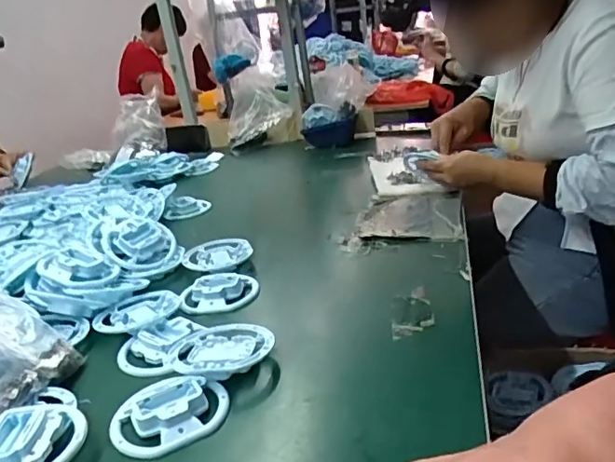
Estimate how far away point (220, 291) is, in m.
0.70
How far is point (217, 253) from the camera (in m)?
0.78
